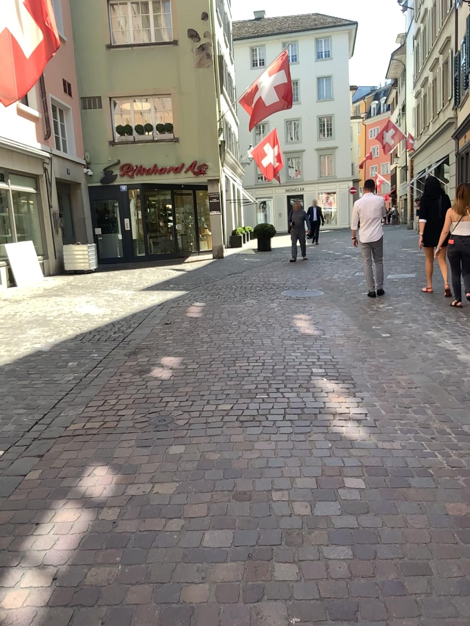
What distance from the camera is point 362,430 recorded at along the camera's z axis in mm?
3199

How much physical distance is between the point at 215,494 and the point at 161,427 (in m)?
0.95

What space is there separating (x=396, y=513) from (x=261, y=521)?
60cm

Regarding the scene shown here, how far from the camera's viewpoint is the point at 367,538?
7.04 feet

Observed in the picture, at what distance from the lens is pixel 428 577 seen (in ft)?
6.29

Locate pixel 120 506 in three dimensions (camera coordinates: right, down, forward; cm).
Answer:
(-55, 93, 249)

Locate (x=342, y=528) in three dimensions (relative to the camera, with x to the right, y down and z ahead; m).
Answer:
(0.45, 0.92, 2.22)

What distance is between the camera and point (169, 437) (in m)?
3.23

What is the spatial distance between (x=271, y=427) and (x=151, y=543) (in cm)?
127

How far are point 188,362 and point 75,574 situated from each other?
9.54 ft

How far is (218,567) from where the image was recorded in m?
2.00

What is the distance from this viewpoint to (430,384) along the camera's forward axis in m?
4.02

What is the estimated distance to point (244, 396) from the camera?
12.7ft

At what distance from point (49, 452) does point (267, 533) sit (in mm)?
1578

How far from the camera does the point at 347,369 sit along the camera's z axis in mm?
4434

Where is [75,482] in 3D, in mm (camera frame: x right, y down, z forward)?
(-842, 899, 2760)

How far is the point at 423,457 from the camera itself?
2826mm
